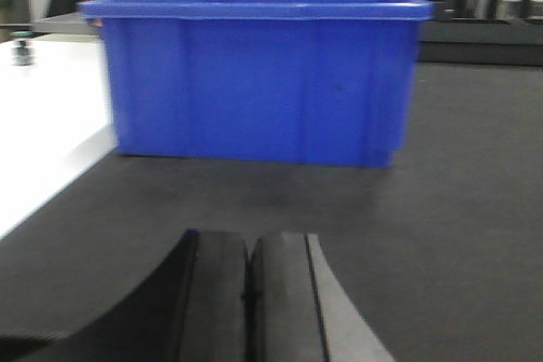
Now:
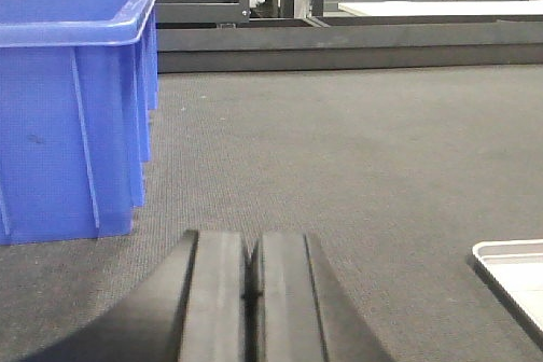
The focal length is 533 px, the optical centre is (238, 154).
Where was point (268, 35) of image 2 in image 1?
[483, 29]
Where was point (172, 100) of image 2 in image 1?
hidden
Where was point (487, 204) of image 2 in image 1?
out of view
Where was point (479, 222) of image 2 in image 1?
out of view
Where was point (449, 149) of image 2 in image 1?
out of view
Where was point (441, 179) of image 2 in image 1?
out of view
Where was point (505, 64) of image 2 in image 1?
out of view
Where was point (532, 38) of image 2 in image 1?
out of view
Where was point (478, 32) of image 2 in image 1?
out of view
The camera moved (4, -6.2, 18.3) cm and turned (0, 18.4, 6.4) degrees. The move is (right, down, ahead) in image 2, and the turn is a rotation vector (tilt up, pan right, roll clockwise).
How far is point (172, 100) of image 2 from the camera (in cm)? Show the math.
Match in image 1: hidden, so can't triangulate
Depth by eye ≈ 80.2 cm
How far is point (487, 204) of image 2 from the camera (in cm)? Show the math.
Match in image 1: out of view, so can't triangulate
Depth by eye ≈ 49.1 cm
